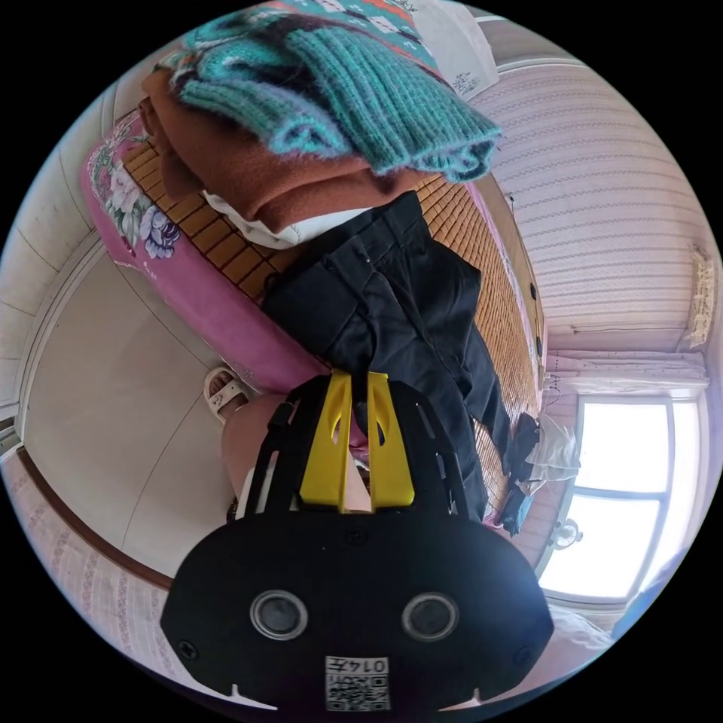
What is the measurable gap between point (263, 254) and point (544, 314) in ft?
10.374

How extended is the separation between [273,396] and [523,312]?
1520mm

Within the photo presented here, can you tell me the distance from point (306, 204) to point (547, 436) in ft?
4.528

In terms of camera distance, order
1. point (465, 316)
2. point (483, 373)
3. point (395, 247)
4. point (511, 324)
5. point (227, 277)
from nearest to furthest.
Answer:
point (227, 277)
point (395, 247)
point (465, 316)
point (483, 373)
point (511, 324)

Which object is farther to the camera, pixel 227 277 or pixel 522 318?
pixel 522 318

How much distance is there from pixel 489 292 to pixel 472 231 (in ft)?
0.822

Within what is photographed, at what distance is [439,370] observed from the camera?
0.386 meters

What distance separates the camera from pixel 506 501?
985 mm

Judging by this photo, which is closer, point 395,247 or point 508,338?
point 395,247

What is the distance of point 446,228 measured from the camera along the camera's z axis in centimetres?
51.4

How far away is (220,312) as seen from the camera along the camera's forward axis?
0.724 ft

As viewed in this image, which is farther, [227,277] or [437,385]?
[437,385]

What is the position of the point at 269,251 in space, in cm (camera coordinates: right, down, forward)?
(-12.3, -15.1, 22.9)

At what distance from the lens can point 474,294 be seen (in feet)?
1.390

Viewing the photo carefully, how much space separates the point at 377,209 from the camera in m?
0.304

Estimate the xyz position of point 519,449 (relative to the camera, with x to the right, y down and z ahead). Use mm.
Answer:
(866, 449, 949)

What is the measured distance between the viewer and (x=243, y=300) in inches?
8.63

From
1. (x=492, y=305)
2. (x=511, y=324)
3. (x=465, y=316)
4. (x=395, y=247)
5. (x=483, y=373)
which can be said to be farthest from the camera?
(x=511, y=324)

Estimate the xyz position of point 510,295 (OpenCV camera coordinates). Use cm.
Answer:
(79.1, -40.1, 95.1)

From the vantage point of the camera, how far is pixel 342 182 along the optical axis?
0.108m

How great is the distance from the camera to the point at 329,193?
0.102 m

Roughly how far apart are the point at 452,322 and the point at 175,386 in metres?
0.920

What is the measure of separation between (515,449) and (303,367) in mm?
1244
